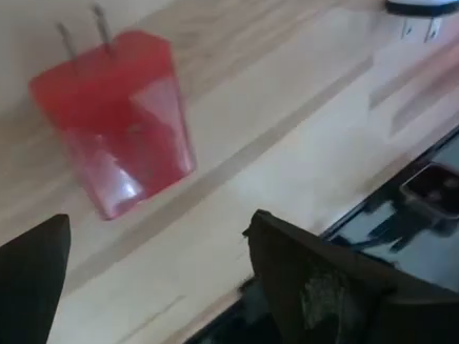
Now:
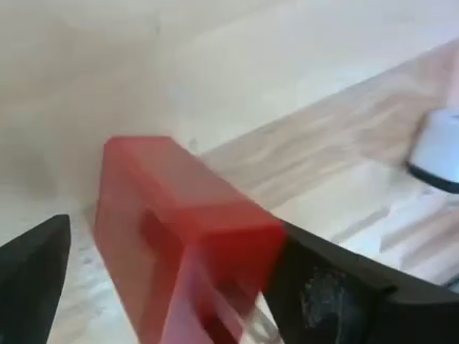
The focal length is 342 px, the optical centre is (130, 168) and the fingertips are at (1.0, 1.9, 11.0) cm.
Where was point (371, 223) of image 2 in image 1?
[358, 75]
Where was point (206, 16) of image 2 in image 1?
out of view
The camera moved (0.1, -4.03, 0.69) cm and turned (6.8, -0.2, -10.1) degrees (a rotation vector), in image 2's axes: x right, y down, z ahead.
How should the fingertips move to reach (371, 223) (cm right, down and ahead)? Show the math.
In image 1: (358, 75)
Lens distortion: small
Corrected for the turn = (358, 75) rotated by (-6.8, 0.2, 10.1) degrees = (365, 157)
Parallax in y = 157 - 223 = -66 px
Pixels from centre = 157 - 168 = -11 px
Depth = (focal length · move down - pixels from centre · move ahead) / parallax = (342 · (-4.03) - (-11) · 0.69) / (-66) = (-1378.26 - (-7.59)) / (-66) = -1370.67 / (-66) = 20.8 cm
Right of the camera ≈ 14.8 cm
Down from the camera ≈ 3.4 cm
From the fingertips = (right, down, depth) - fingertips = (14.8, 3.4, 20.8) - (1.0, 1.9, 11.0) = (13.8, 1.5, 9.8) cm
Would closing now pinch that exact spot? no
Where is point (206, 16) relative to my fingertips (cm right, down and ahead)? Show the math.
In image 1: out of view, so can't triangulate
Estimated depth ≈ 10.7 cm
Right of the camera = (x - centre x) · depth / focal length = (206 - 130) · 10.7 / 342 = 2.4 cm
Down from the camera = (y - centre y) · depth / focal length = (16 - 168) · 10.7 / 342 = -4.8 cm
From the fingertips = (right, down, depth) - fingertips = (2.4, -4.8, 10.7) - (1.0, 1.9, 11.0) = (1.4, -6.7, -0.3) cm
Would closing now pinch that exact spot? no
